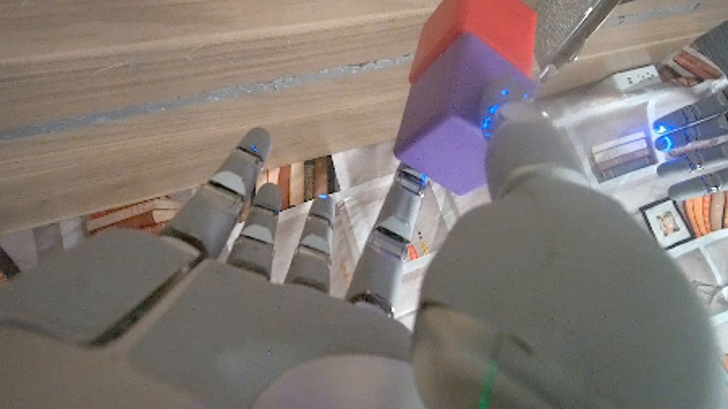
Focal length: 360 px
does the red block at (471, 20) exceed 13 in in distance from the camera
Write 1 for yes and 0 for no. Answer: 0
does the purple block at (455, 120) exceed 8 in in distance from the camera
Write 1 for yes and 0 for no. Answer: 0
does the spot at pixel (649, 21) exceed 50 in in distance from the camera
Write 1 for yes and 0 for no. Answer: 0
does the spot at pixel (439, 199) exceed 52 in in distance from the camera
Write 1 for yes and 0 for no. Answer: 0
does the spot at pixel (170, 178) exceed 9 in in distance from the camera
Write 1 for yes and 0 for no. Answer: 1
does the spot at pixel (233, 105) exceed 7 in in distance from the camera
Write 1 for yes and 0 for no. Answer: 1
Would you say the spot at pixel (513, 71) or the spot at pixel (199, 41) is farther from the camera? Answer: The spot at pixel (199, 41)
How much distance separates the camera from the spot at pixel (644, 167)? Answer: ~31.0 in
